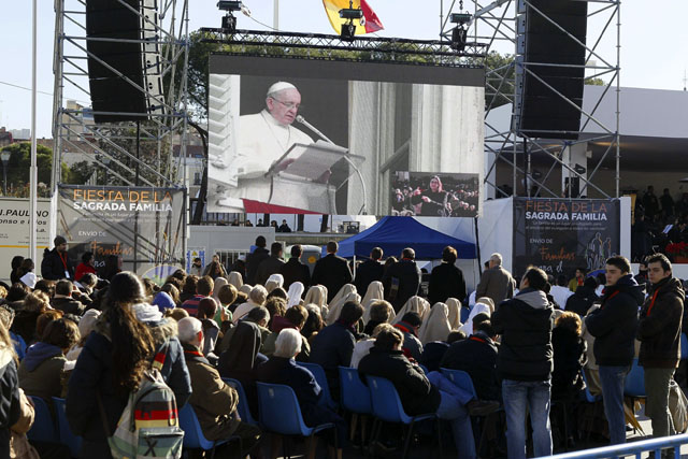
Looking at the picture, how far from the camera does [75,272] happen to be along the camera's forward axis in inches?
568

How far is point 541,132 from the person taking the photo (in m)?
19.1

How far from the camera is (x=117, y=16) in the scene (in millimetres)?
16484

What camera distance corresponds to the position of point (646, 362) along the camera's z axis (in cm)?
745

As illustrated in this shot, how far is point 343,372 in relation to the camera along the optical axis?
7.62 m

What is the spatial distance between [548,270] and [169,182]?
7.20 m

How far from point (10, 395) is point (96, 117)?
13.9m

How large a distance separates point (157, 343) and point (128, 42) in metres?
13.2

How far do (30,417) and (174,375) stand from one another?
721 mm

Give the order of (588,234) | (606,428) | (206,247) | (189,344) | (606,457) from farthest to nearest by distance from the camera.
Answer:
(206,247)
(588,234)
(606,428)
(189,344)
(606,457)

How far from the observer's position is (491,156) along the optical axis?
86.7ft

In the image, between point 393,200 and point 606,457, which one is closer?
point 606,457

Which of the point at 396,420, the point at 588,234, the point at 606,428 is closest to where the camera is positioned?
the point at 396,420

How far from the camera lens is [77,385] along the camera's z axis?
4188 millimetres

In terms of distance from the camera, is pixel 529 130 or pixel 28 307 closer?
pixel 28 307

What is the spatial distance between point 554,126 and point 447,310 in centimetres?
1060

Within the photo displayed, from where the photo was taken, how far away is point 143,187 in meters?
15.9

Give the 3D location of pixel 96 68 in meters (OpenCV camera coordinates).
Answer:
(-4.34, -2.82, 16.78)

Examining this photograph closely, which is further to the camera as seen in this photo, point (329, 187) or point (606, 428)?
point (329, 187)

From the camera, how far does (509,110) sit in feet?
85.9

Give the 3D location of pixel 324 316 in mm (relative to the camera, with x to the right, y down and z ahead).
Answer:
(-208, 912, 10031)

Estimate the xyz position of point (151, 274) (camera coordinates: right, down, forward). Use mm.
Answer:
(-3177, 743, 15773)

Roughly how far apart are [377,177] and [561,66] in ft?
13.8
